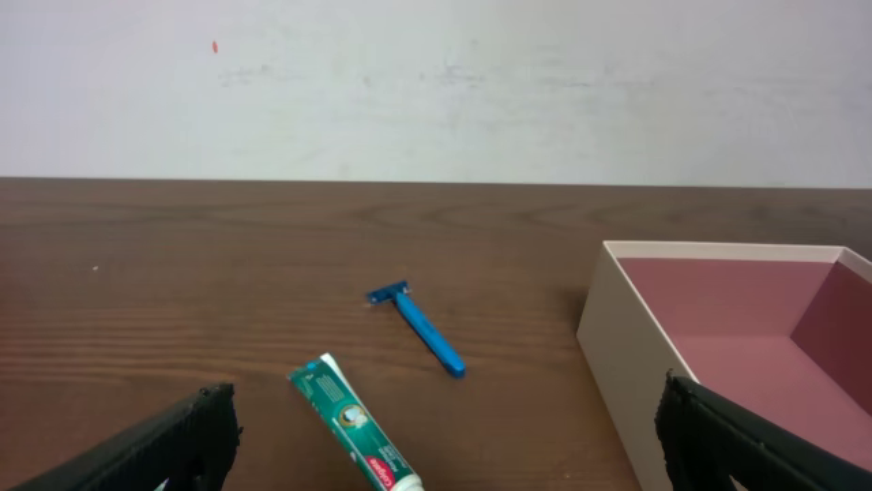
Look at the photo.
How far do the fingertips need to slide left or right to match up with the toothpaste tube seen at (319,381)?
8.0 cm left.

Tell me how much farther the gripper must advance to line up with the toothpaste tube.
15.7 cm.

